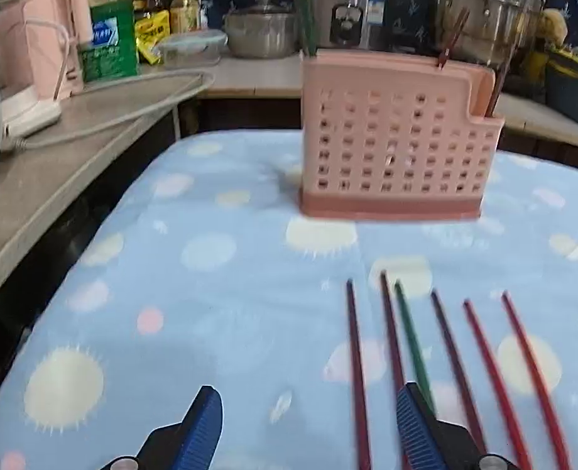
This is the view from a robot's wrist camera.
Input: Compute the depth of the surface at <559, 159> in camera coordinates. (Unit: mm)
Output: Roughly 711 mm from the viewpoint.
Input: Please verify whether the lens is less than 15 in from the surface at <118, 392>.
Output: Yep
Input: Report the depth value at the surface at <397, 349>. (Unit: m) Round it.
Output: It's 0.23 m away.
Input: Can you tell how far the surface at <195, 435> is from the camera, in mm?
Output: The surface at <195, 435> sits about 86 mm away.
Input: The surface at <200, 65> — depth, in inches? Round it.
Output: Depth: 30 in.
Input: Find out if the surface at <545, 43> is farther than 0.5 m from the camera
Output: Yep
